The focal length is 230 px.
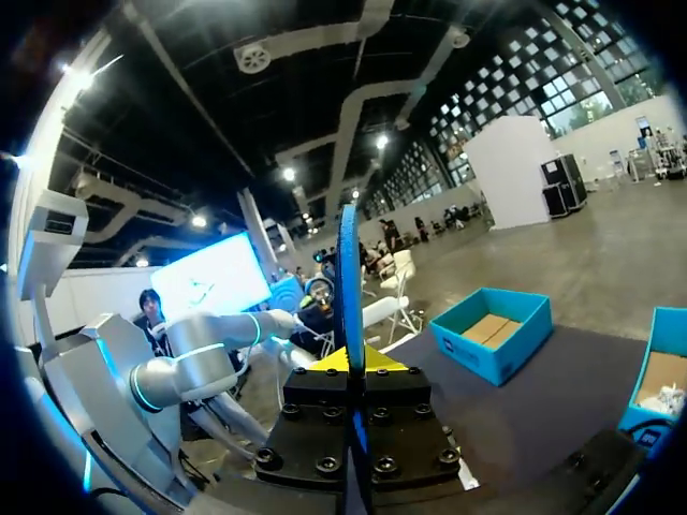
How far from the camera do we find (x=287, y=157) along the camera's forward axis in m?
5.489

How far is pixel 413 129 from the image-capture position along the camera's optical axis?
6.491 metres

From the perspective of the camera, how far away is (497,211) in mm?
5386

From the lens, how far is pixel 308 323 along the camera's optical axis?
9.068 feet

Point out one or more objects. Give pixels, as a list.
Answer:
- insole (349, 279)

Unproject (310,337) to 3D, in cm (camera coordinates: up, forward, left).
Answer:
(-105.0, 305.4, 68.3)

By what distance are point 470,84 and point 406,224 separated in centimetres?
509.5

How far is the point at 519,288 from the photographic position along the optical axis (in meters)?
2.378

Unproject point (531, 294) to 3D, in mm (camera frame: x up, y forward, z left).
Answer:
(-104, 594, -584)

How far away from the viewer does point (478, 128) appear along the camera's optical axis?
4.939 meters

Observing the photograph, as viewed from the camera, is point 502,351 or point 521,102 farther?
point 521,102

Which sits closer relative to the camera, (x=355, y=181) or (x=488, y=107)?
(x=488, y=107)

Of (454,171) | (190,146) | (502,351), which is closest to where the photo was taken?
(502,351)

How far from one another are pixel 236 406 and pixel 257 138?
17.797 ft

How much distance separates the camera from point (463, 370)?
64.8cm

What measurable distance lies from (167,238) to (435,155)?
8.433 m

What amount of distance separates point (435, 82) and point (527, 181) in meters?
3.812

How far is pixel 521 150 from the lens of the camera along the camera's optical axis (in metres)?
3.891
